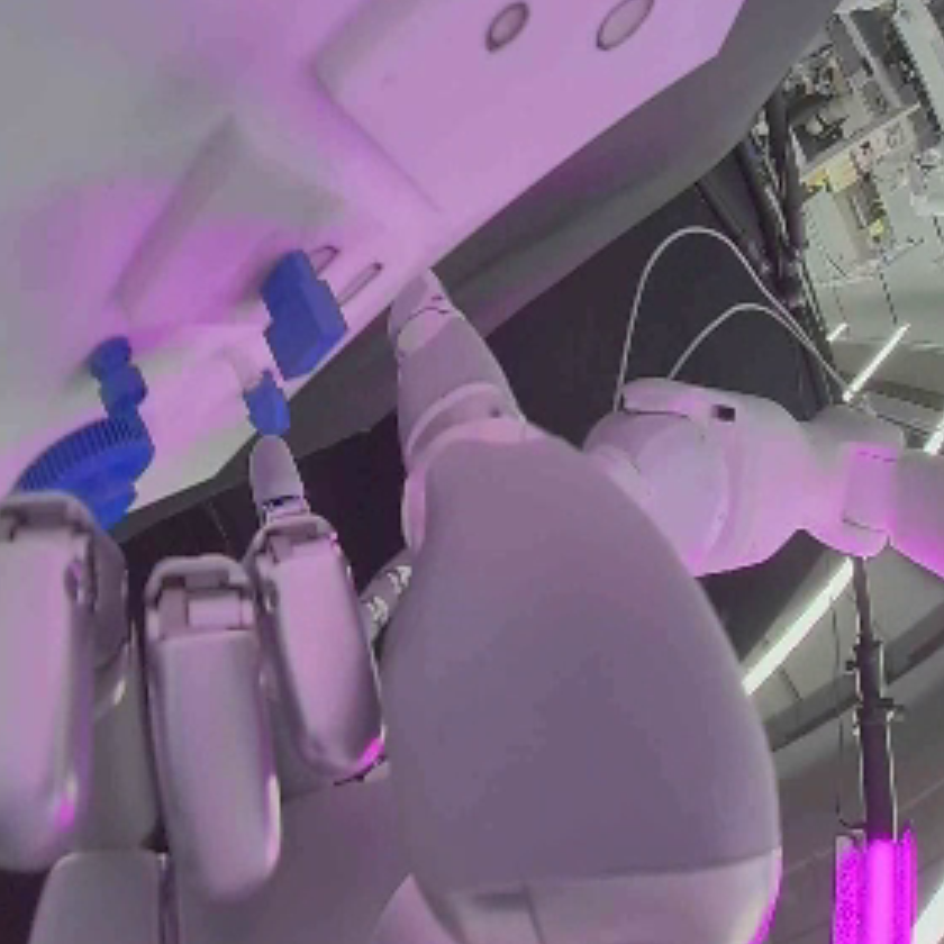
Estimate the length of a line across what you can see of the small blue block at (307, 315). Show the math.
Real span ~ 2.1 cm
Opposite edges: (267, 328), (338, 306)
Span in the image = sqrt((338 - 267)**2 + (328 - 306)**2) = 74 px
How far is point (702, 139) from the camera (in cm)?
27.9
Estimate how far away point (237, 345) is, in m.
0.161
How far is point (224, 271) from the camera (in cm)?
10.8
